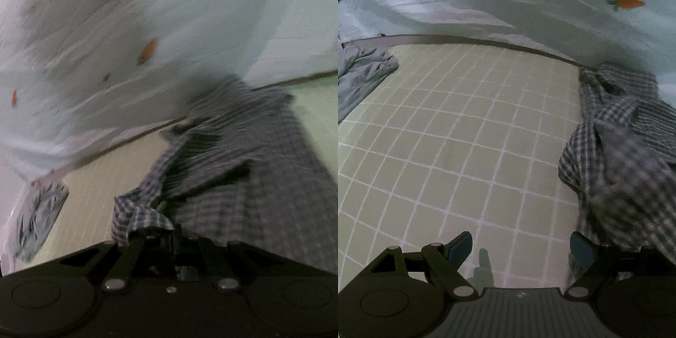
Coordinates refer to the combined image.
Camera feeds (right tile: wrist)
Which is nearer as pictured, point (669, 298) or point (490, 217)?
point (669, 298)

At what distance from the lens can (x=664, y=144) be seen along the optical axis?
0.253 meters

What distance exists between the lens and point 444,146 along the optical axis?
0.803 feet

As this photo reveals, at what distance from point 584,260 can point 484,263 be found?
0.111 m

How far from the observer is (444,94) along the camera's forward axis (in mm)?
299

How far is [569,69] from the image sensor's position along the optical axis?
39.2cm

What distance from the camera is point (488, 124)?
273 mm

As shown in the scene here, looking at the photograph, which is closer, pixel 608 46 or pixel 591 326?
pixel 591 326

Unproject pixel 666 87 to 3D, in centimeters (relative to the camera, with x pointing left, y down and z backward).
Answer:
(-39.1, -21.6, -32.8)

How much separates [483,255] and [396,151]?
0.178m

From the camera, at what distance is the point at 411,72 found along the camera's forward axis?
33.7 centimetres

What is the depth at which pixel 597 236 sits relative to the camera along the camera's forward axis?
7.05 inches

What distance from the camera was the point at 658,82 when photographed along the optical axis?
0.332 meters

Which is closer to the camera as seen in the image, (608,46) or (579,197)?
(579,197)

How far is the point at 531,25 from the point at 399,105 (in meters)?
0.317

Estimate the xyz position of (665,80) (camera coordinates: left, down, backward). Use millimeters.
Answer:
(-380, -230, -316)

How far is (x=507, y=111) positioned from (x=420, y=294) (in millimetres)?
277

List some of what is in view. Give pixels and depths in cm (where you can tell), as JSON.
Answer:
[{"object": "crumpled grey garment", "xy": [347, 86]}, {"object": "blue-and-white checked shirt", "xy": [638, 161]}, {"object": "green gridded mat", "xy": [459, 145], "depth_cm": 24.9}]
